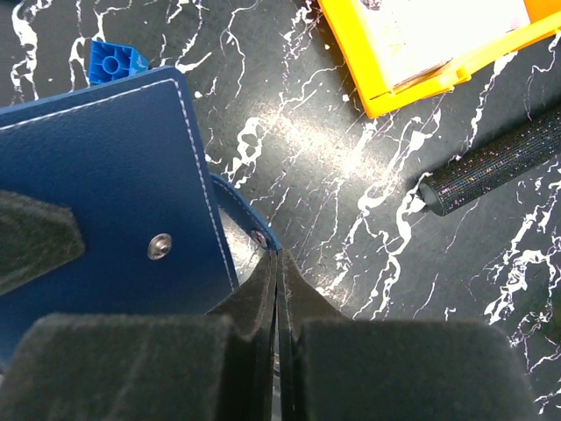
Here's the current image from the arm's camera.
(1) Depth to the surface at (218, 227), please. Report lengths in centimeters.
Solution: 12.8 centimeters
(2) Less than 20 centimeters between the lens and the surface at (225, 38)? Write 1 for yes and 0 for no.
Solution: 0
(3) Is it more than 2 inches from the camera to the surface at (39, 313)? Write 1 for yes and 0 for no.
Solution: 1
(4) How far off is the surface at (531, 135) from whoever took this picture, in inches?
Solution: 11.8 inches
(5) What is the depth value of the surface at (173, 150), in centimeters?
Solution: 10.4 centimeters
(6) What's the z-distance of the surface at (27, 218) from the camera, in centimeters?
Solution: 7.9 centimeters
